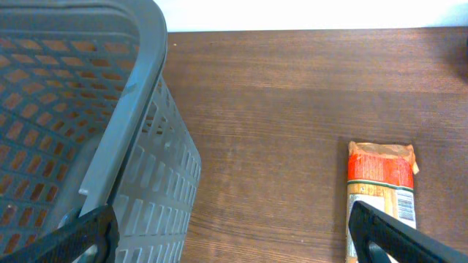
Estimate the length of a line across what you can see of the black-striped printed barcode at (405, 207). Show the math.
Actual size ≈ 3.4 cm
Edges: (404, 193), (406, 219)
Apparent size = √((406 − 404)² + (219 − 193)²) = 26 px
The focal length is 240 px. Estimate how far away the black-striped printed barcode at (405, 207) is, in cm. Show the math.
Depth = focal length × actual size / apparent size = 240 × 3.4 / 26 = 31.4 cm
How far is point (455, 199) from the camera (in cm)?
33.3
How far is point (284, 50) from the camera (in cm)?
49.0
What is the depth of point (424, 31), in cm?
45.3
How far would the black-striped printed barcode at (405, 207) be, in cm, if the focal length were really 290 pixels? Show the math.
Depth = focal length × actual size / apparent size = 290 × 3.4 / 26 = 37.9 cm
